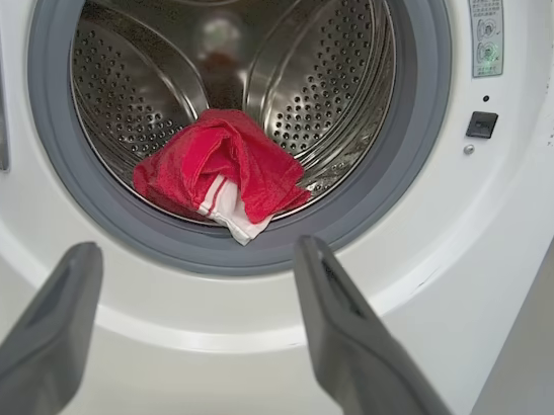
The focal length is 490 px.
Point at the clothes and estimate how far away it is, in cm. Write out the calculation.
Location: (217, 167)
Edge pixels: (182, 214), (274, 141)
Size in the image = √((274 - 182)² + (214 - 141)²) = 117 px
Actual size ≈ 12.4 cm
Distance from the camera = focal length · actual size / size in the image = 490 · 12.4 / 117 = 51.9 cm
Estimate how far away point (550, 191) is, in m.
0.401
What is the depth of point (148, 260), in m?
0.434
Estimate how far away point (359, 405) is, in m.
0.069
